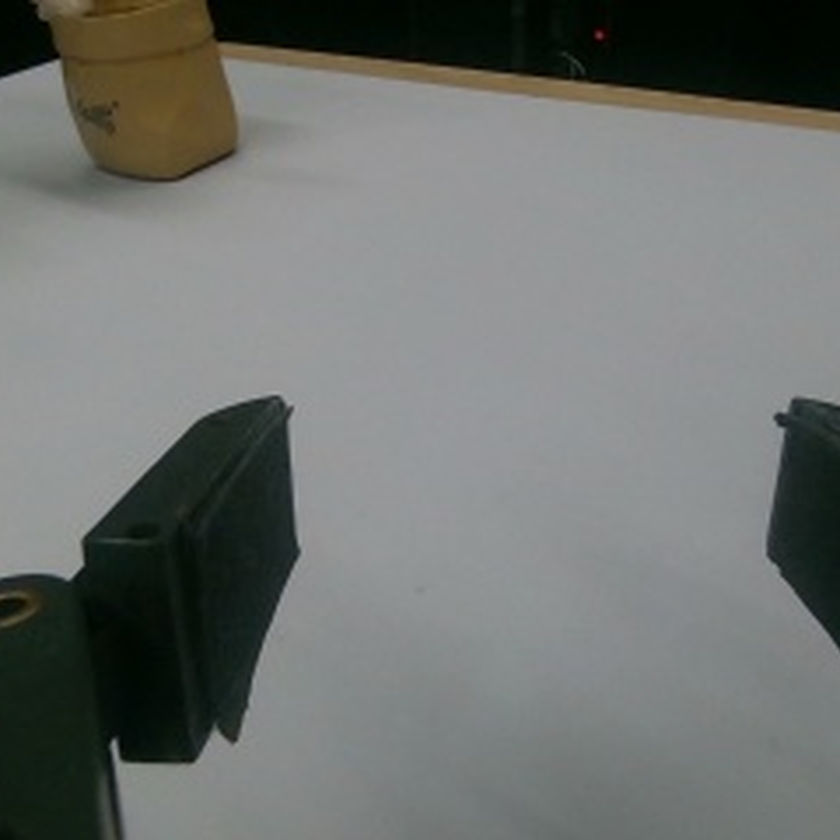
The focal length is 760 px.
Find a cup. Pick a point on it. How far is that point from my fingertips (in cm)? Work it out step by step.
Where the fingertips would meet: at (527, 464), depth ≈ 11.2 cm
Cup: at (145, 85), depth ≈ 35.4 cm
Forward = object depth − fingertip depth = 35.4 − 11.2 = 24.2 cm
Right of the fingertips ≈ -16.0 cm
Down from the fingertips ≈ -16.3 cm
Total distance = √(forward² + right² + down²) = √(24.2² + (-16.0)² + (-16.3)²) = 33.3 cm
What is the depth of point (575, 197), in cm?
33.4
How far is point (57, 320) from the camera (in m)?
0.281
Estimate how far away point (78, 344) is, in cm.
26.7
